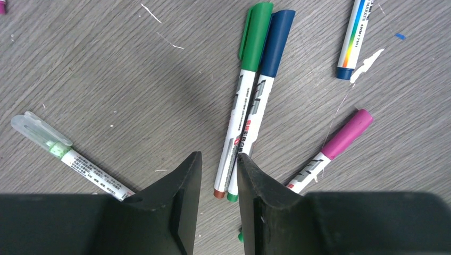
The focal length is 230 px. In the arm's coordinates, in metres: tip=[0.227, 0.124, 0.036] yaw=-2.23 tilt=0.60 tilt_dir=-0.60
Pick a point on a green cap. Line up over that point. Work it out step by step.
Green cap: pixel (259, 13)
Where the gripper would land: (220, 143)
Error right in the picture ~ 0.025 m
Error up in the picture ~ 0.089 m
Picture right, in the arm's axes = (cos(yaw), sin(yaw)) = (cos(-2.23), sin(-2.23)) = (-0.612, -0.790)
Picture up, in the arm's axes = (-sin(yaw), cos(yaw)) = (0.790, -0.612)
Move = error right * picture right + error up * picture up = 0.025 * (-0.612, -0.790) + 0.089 * (0.790, -0.612) = (0.055, -0.074) m
New position = tip + move = (0.227, 0.124) + (0.055, -0.074) = (0.282, 0.050) m
Length of the move = sqrt(0.055**2 + (-0.074)**2) = 0.092 m
Already lined up (within 0.02 m)? 0.092 >= 0.02, so no
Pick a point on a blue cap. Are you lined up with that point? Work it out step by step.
Blue cap: pixel (282, 18)
Where the gripper would land: (220, 143)
Error right in the picture ~ 0.039 m
Error up in the picture ~ 0.086 m
Picture right, in the arm's axes = (cos(yaw), sin(yaw)) = (cos(-2.23), sin(-2.23)) = (-0.612, -0.790)
Picture up, in the arm's axes = (-sin(yaw), cos(yaw)) = (0.790, -0.612)
Move = error right * picture right + error up * picture up = 0.039 * (-0.612, -0.790) + 0.086 * (0.790, -0.612) = (0.044, -0.083) m
New position = tip + move = (0.227, 0.124) + (0.044, -0.083) = (0.271, 0.041) m
Length of the move = sqrt(0.044**2 + (-0.083)**2) = 0.094 m
Lined up (within 0.02 m)? 0.094 >= 0.02, so no
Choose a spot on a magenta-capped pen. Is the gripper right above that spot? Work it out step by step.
Magenta-capped pen: pixel (360, 121)
Where the gripper would land: (220, 143)
Error right in the picture ~ 0.099 m
Error up in the picture ~ 0.020 m
Picture right, in the arm's axes = (cos(yaw), sin(yaw)) = (cos(-2.23), sin(-2.23)) = (-0.612, -0.790)
Picture up, in the arm's axes = (-sin(yaw), cos(yaw)) = (0.790, -0.612)
Move = error right * picture right + error up * picture up = 0.099 * (-0.612, -0.790) + 0.020 * (0.790, -0.612) = (-0.045, -0.090) m
New position = tip + move = (0.227, 0.124) + (-0.045, -0.090) = (0.182, 0.034) m
Length of the move = sqrt((-0.045)**2 + (-0.090)**2) = 0.101 m
Lined up (within 0.02 m)? 0.101 >= 0.02, so no
